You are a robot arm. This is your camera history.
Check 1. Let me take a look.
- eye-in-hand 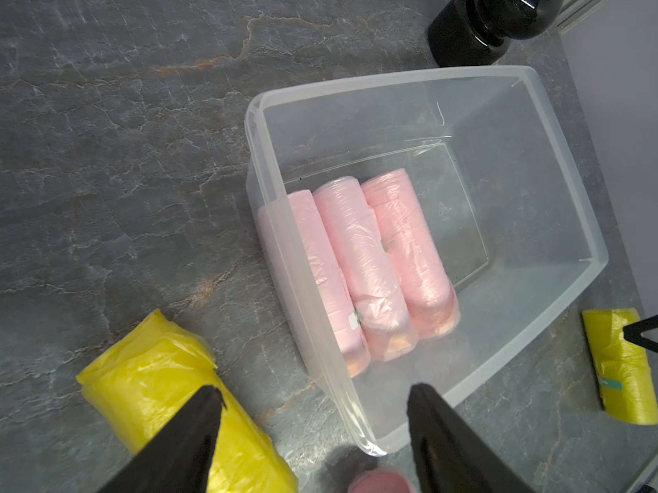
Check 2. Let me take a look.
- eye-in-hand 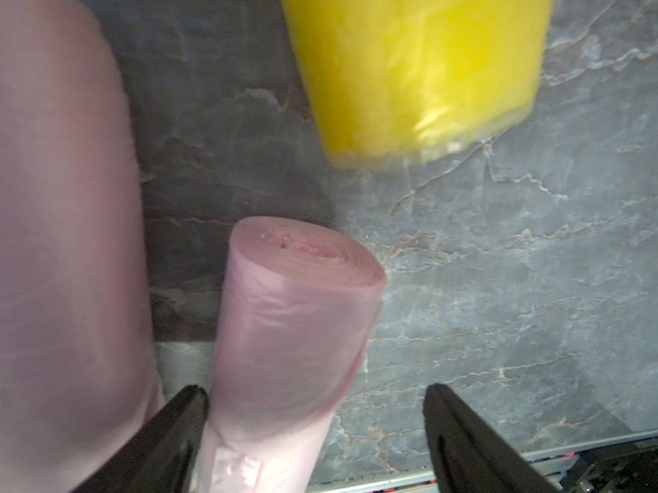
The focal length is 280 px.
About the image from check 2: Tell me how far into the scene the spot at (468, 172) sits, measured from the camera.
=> ~116 millimeters.
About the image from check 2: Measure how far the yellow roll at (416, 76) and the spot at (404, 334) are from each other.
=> ~122 millimeters.
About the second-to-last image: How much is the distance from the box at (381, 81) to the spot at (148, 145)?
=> ~175 millimeters.
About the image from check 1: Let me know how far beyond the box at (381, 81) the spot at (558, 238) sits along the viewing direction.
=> ~107 millimeters.
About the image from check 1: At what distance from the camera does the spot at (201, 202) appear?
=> ~209 millimeters.
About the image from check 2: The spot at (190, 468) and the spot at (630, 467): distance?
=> ~456 millimeters.
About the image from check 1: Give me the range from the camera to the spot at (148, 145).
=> ~198 millimeters.
